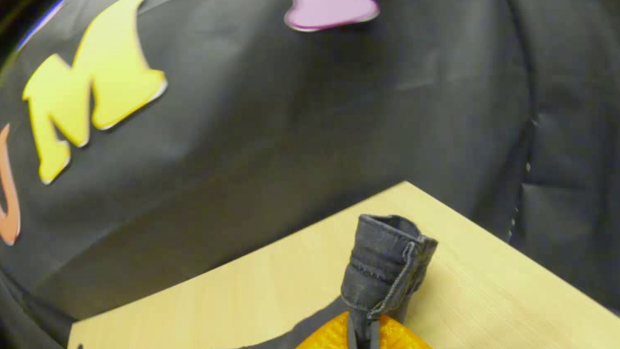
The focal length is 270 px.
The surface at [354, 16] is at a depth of 0.41 m.
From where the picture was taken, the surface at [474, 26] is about 0.43 m away.
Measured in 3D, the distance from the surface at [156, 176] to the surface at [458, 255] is 0.49 m.
